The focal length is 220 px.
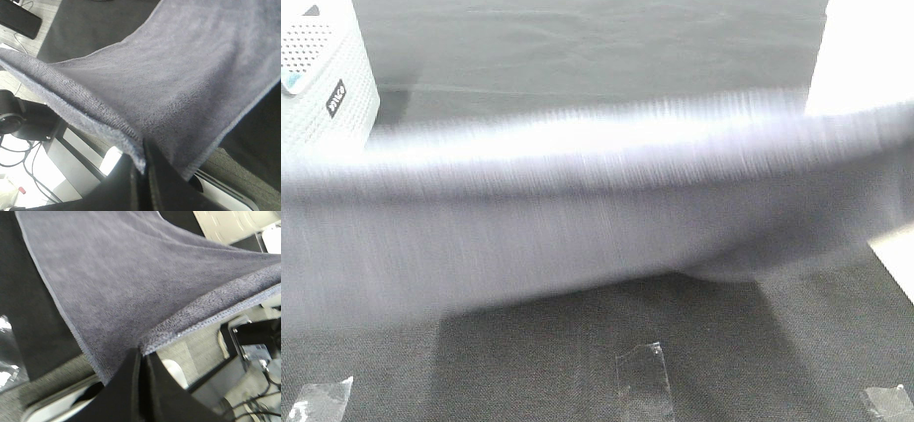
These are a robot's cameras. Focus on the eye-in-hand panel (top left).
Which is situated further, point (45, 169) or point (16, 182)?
point (16, 182)

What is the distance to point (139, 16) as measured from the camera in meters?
0.550

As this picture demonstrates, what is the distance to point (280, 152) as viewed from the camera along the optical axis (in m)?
0.351

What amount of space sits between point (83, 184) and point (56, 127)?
180mm

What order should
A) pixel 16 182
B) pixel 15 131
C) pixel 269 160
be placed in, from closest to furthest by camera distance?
pixel 269 160 → pixel 15 131 → pixel 16 182

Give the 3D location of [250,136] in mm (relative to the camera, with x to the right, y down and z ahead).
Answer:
(186, 64, 375)

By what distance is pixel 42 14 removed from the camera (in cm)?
178.3

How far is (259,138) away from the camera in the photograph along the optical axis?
0.368 m

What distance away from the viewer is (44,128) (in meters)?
0.584

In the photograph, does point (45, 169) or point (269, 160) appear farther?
point (45, 169)

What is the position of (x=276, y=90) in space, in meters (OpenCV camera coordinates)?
(0.227, -0.013, 0.370)

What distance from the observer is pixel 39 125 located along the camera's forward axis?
1.866 ft

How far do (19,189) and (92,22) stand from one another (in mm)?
947

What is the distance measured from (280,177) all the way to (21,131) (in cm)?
54.1

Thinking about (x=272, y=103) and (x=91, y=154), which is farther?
(x=91, y=154)

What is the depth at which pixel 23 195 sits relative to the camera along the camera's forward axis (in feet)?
3.571

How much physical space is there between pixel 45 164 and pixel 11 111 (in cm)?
20.1

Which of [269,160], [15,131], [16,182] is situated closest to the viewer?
[269,160]

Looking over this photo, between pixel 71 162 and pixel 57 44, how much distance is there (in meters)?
0.367

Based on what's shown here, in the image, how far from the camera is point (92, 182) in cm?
51.8

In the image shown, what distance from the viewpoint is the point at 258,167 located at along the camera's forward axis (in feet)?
1.187

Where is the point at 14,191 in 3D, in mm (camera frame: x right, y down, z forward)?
(-633, 470, 1116)

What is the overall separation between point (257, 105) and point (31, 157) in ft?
2.004
